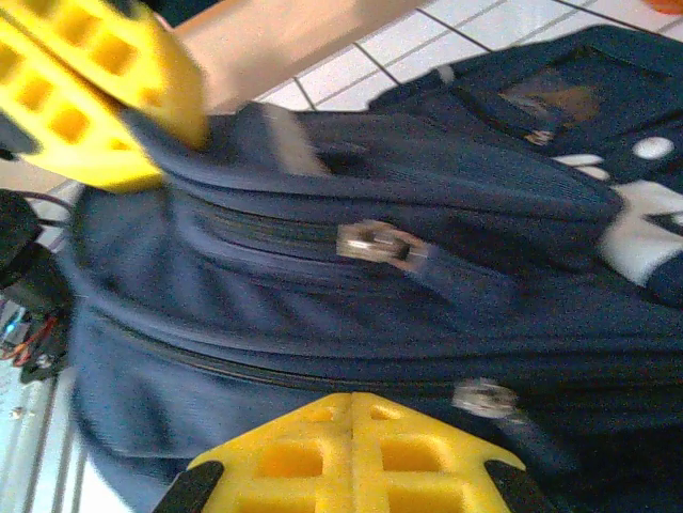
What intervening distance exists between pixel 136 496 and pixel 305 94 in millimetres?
534

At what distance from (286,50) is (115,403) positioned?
0.653m

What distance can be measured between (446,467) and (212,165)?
7.8 cm

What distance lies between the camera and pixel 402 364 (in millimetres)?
105

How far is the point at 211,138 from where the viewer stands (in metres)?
0.132

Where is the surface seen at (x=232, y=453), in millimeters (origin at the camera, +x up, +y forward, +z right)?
(-30, 66, -17)

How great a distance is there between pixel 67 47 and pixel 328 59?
1.797 feet

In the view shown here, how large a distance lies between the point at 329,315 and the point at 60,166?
0.091 m

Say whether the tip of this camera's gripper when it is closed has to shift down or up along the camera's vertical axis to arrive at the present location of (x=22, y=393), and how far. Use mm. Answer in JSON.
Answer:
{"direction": "down", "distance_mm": 95}

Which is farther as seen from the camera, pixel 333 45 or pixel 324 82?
pixel 333 45

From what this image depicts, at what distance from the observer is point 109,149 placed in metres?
0.120

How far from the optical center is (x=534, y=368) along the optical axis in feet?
0.385

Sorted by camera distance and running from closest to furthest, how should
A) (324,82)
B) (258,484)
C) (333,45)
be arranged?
(258,484), (324,82), (333,45)

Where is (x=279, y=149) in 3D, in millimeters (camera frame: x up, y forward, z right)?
(28, 107, -16)

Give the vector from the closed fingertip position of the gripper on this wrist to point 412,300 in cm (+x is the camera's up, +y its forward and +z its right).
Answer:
(2.4, 1.7, 1.7)

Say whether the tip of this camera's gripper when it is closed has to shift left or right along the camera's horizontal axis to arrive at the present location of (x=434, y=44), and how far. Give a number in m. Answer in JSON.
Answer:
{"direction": "right", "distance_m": 0.114}

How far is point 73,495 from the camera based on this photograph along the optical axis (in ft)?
1.028

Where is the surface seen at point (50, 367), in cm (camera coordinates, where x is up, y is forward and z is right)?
(-10.4, 40.8, -28.4)

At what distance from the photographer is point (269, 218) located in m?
0.099

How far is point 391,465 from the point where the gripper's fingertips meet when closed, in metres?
0.023

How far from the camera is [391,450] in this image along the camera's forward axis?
2.75 inches

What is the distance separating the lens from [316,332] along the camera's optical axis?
101mm

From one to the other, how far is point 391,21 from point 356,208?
0.612 meters

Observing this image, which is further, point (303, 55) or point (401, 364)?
point (303, 55)

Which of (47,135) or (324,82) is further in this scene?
(324,82)

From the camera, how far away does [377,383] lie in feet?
0.347

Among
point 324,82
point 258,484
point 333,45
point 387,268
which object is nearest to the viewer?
point 258,484
